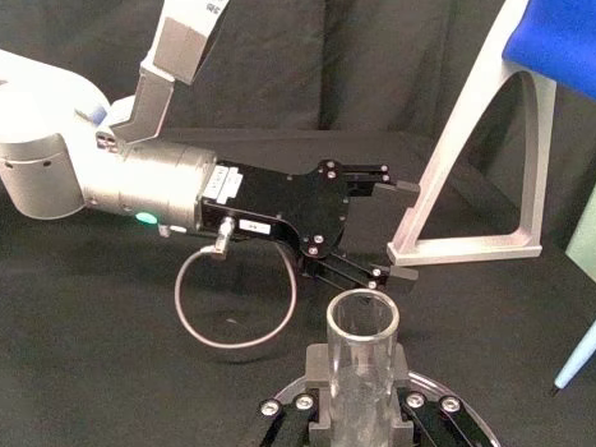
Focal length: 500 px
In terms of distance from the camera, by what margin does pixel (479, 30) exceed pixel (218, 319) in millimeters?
~324 mm
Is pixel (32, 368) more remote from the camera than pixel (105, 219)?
no
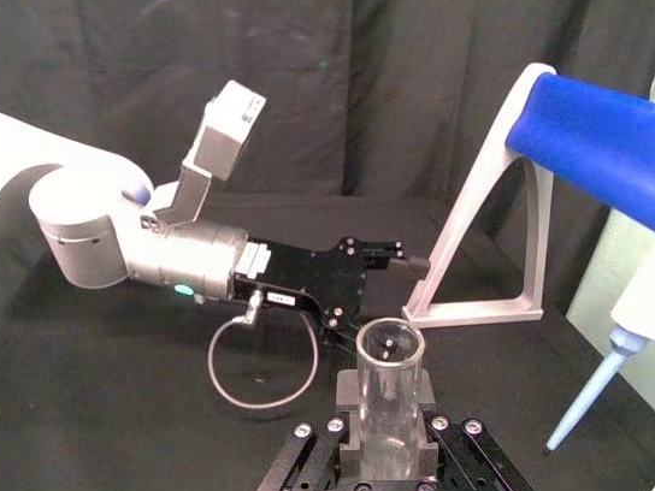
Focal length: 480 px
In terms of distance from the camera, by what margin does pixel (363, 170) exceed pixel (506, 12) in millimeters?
~127 mm
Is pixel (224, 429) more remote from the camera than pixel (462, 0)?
no
